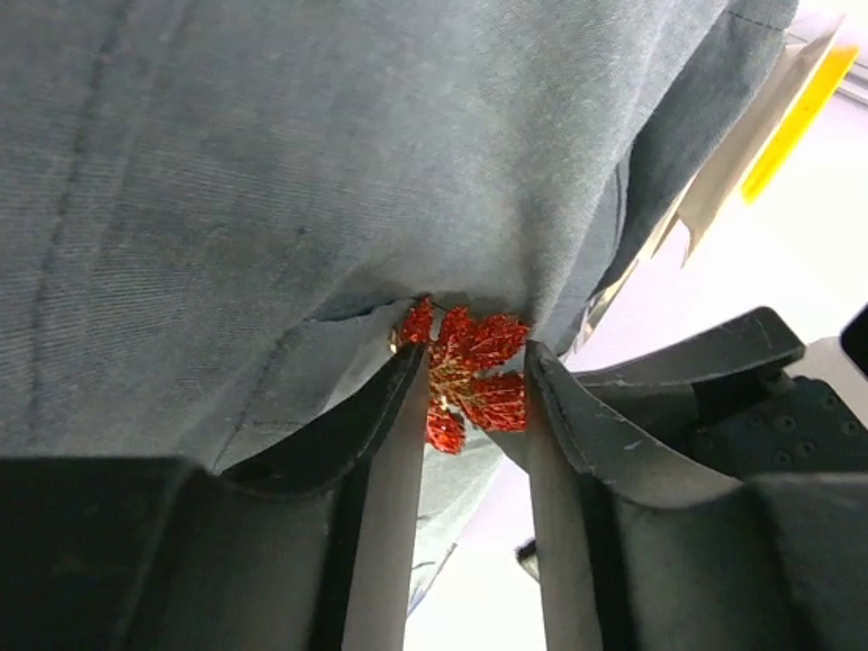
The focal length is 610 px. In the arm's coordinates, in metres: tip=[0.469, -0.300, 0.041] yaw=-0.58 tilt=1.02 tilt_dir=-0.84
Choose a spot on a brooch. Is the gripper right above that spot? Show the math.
Brooch: at (465, 373)
Spot straight below the gripper: (465, 351)
Error right in the picture ~ -0.004 m
Error up in the picture ~ -0.007 m
Picture right, in the arm's axes = (cos(yaw), sin(yaw)) = (cos(-0.58), sin(-0.58)) = (0.836, -0.548)
Picture up, in the arm's axes = (-sin(yaw), cos(yaw)) = (0.548, 0.836)
Move = error right * picture right + error up * picture up = -0.004 * (0.836, -0.548) + (-0.007) * (0.548, 0.836) = (-0.007, -0.004) m
Target = tip + move = (0.469, -0.300) + (-0.007, -0.004) = (0.462, -0.304) m
Length of the move = sqrt((-0.007)**2 + (-0.004)**2) = 0.008 m
Lined up (within 0.02 m)? 0.008 < 0.02, so yes
